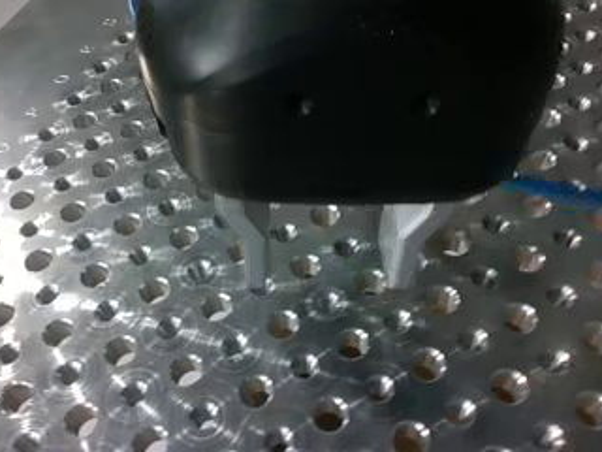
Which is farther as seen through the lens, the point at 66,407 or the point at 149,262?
the point at 149,262

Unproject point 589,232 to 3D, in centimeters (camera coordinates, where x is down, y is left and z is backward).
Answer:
(0.2, -8.4, -17.0)

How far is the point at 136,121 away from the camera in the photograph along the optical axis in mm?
213

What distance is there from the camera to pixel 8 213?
0.19m

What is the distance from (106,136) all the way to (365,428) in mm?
140

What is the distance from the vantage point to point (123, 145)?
0.674 feet

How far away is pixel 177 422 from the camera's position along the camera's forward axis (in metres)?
0.14

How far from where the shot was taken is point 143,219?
7.25 inches

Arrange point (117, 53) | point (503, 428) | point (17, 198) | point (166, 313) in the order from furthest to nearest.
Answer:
1. point (117, 53)
2. point (17, 198)
3. point (166, 313)
4. point (503, 428)

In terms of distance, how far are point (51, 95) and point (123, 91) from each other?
1.14 inches

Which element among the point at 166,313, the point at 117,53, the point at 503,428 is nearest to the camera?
the point at 503,428

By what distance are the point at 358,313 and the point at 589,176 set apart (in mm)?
88

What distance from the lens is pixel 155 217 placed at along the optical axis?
18.5 cm

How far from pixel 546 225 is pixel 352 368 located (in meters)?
0.07

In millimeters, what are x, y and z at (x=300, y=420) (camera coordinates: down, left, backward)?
(49, 0, -141)

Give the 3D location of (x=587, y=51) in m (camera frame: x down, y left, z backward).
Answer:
(-0.065, -0.107, -0.219)

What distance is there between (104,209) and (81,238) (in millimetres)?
12

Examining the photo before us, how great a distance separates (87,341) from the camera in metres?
0.16

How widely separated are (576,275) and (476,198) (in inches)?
1.41

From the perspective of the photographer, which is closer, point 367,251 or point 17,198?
point 367,251

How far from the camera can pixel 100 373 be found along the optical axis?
0.15m

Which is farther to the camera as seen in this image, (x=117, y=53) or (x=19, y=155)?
(x=117, y=53)

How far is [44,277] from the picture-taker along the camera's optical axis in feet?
0.57
